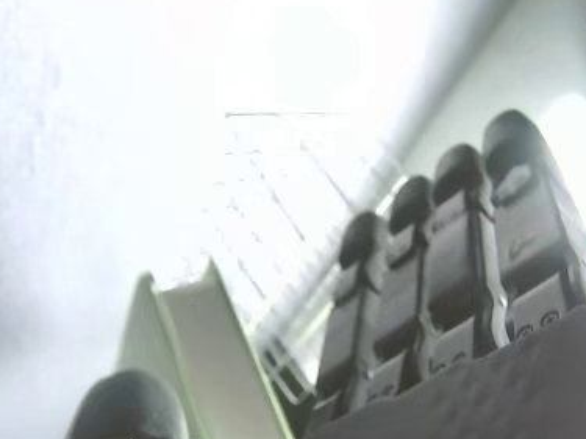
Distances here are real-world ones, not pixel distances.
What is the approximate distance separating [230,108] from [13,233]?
0.131m

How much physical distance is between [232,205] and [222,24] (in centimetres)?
13.5

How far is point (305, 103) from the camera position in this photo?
0.328m

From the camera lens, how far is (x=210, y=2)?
0.245 meters

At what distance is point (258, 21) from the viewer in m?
0.266

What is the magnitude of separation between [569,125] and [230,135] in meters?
0.216

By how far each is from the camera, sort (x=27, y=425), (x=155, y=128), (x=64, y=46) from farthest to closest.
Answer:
(x=27, y=425)
(x=155, y=128)
(x=64, y=46)

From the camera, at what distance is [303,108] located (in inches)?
13.02

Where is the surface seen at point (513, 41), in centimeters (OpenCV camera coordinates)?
(15.8, -12.7, 37.0)

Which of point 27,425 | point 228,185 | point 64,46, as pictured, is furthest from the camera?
point 27,425

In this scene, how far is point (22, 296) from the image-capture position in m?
0.324

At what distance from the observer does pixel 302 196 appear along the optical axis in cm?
40.3

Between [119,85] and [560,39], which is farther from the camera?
[560,39]

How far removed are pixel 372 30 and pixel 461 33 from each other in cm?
8.8

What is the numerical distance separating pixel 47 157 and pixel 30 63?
5.1 cm

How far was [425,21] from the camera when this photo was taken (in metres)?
0.333

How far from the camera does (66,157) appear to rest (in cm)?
26.6

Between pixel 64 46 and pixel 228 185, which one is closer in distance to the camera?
pixel 64 46

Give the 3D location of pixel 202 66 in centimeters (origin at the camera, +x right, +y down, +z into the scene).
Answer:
(-4.3, -7.3, 26.8)

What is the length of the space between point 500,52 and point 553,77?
0.051 m

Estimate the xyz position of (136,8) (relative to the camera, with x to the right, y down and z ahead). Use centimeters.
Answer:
(-6.2, -8.4, 22.9)

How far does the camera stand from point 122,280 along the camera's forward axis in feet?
1.192

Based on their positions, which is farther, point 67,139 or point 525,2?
point 525,2
